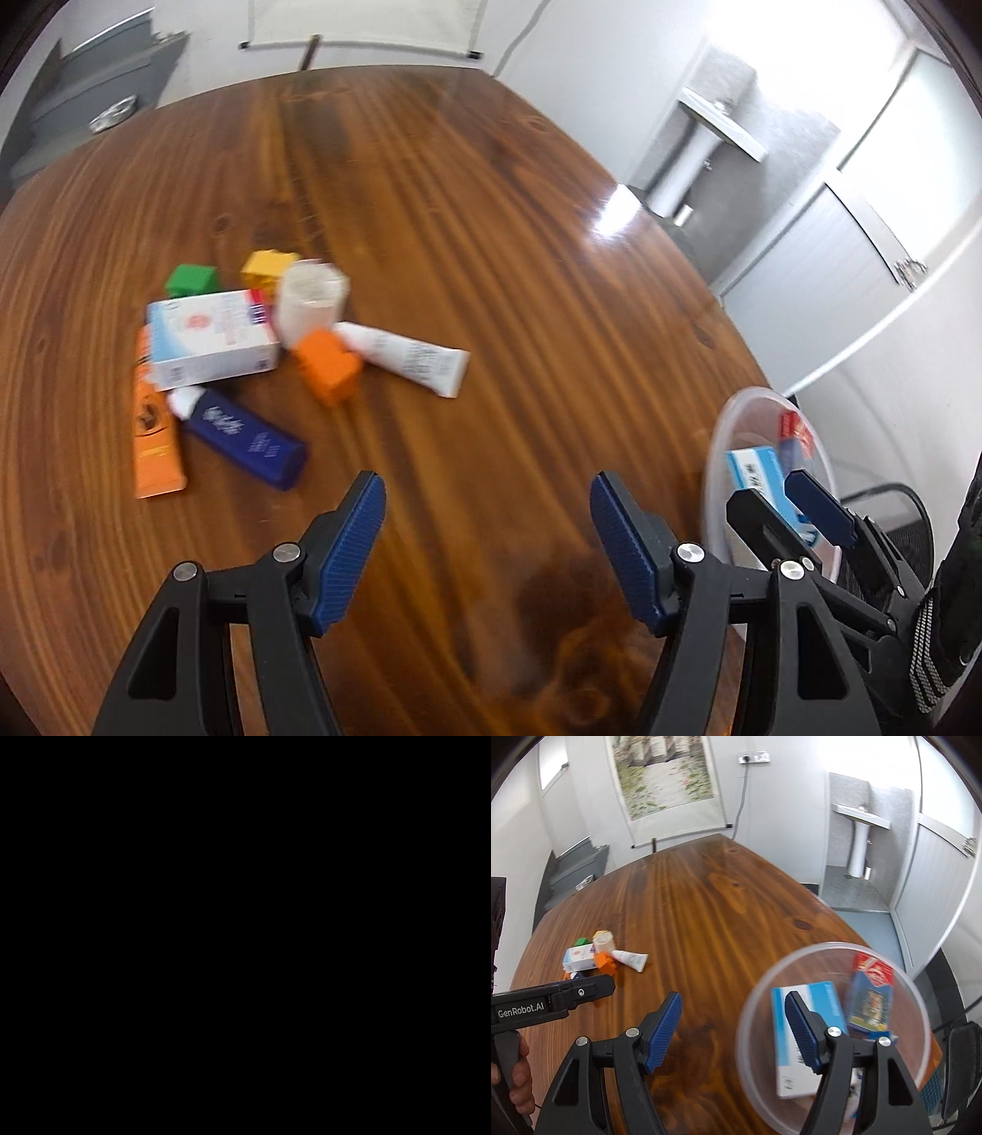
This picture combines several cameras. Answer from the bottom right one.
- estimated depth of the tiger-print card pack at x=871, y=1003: 147 millimetres
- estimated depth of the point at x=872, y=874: 1568 millimetres
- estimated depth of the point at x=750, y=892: 355 millimetres
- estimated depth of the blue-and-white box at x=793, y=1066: 115 millimetres
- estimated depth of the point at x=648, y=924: 336 millimetres
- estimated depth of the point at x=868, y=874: 1623 millimetres
